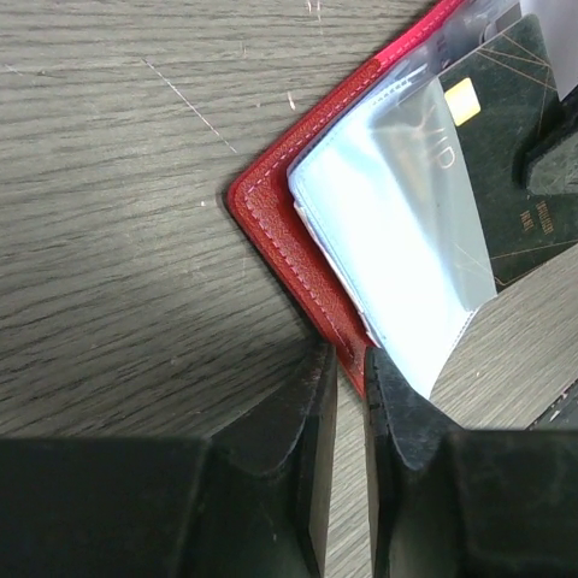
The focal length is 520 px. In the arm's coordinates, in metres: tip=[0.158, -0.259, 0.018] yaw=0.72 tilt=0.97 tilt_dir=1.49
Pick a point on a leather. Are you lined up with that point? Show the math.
Leather: pixel (349, 361)
Where the gripper would land, going straight down: (331, 348)
Gap right in the picture ≈ 0.002 m
Gap up in the picture ≈ -0.003 m
Picture right, in the arm's axes = (cos(yaw), sin(yaw)) = (cos(0.72), sin(0.72)) = (0.752, 0.659)
Picture up, in the arm's axes = (-sin(yaw), cos(yaw)) = (-0.659, 0.752)
Move = gap right × picture right + gap up × picture up = 0.002 × (0.752, 0.659) + (-0.003) × (-0.659, 0.752) = (0.003, -0.001) m
Target = tip + move = (0.158, -0.259) + (0.003, -0.001) = (0.161, -0.260) m
Distance to move = √(0.003² + (-0.001)²) = 0.003 m
Lined up (within 0.02 m)? 0.003 < 0.02, so yes
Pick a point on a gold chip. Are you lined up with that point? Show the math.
Gold chip: pixel (463, 102)
Where the gripper would land, going straight down: (331, 348)
Gap right in the picture ≈ 0.033 m
Gap up in the picture ≈ 0.069 m
Picture right, in the arm's axes = (cos(yaw), sin(yaw)) = (cos(0.72), sin(0.72)) = (0.752, 0.659)
Picture up, in the arm's axes = (-sin(yaw), cos(yaw)) = (-0.659, 0.752)
Move = gap right × picture right + gap up × picture up = 0.033 × (0.752, 0.659) + 0.069 × (-0.659, 0.752) = (-0.021, 0.074) m
Target = tip + move = (0.158, -0.259) + (-0.021, 0.074) = (0.137, -0.185) m
Distance to move = √((-0.021)² + 0.074²) = 0.077 m
Lined up (within 0.02 m)? 0.077 ≥ 0.02, so no
